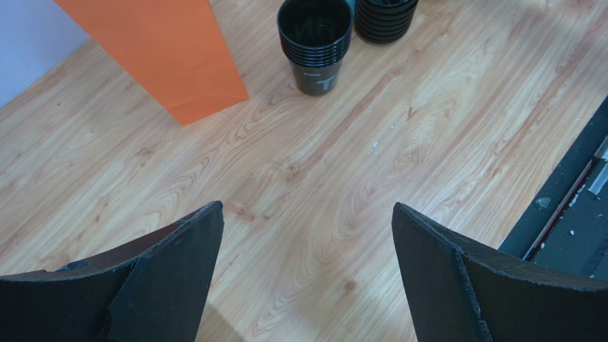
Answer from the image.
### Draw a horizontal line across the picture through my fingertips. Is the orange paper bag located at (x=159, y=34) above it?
Yes.

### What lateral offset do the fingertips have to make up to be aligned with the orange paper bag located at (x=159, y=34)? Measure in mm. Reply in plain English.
To be in line with the orange paper bag located at (x=159, y=34), the fingertips should slide 154 mm left.

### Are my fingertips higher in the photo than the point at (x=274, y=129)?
No.

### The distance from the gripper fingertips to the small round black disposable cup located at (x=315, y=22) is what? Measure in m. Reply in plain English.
The separation between the fingertips and the small round black disposable cup located at (x=315, y=22) measures 0.344 m.

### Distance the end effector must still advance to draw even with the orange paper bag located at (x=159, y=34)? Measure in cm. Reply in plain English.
For the fingertips to be even with the orange paper bag located at (x=159, y=34), the arm must advance 22.7 cm.

